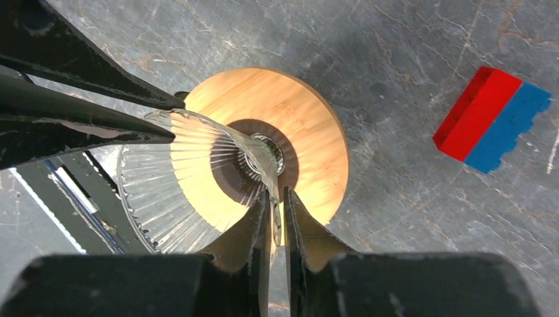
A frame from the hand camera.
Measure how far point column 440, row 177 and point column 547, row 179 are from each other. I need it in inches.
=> About 3.0 inches, straight-line.
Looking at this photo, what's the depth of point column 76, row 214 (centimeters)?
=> 40.6 centimeters from the camera.
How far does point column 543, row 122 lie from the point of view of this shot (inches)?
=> That's 9.0 inches.
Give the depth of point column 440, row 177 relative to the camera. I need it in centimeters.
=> Looks like 26.2 centimeters.
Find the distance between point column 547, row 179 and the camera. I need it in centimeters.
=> 24.0 centimeters, roughly.
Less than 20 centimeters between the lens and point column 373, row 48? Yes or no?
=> No
